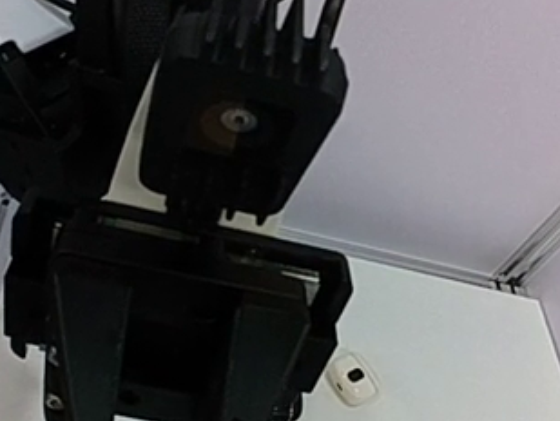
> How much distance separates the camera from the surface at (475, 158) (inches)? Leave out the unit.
29.0
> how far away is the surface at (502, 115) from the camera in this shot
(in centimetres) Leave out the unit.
69.0
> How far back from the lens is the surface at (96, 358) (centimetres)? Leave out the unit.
13.8
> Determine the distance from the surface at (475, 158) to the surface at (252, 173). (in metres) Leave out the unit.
0.657
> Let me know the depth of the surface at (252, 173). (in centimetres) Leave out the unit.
13.1
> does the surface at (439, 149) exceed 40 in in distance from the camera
no
